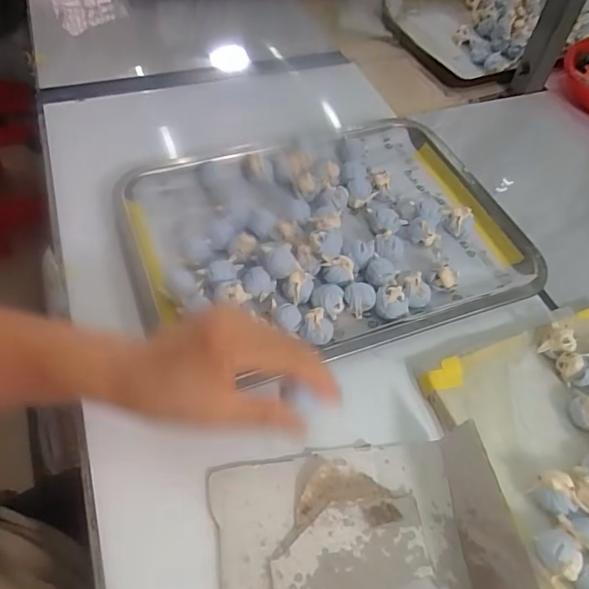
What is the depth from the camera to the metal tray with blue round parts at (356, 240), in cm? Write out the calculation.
Opposite edges: (139, 318), (533, 243)
Real size across the view ≈ 37.3 cm
Apparent size = √((533 − 139)² + (318 − 243)²) = 401 px
Focal length ≈ 490 px
Distance = focal length × real size ÷ apparent size = 490 × 37.3 ÷ 401 = 45.6 cm
